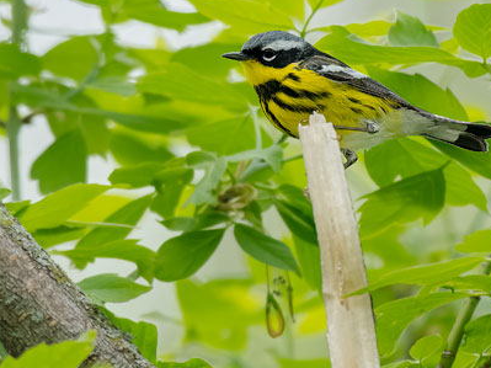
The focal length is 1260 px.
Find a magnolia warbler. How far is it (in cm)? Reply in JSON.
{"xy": [341, 99], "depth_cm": 53.8}
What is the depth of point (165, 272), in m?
0.498
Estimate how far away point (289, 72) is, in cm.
53.2
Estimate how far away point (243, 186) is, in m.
0.513
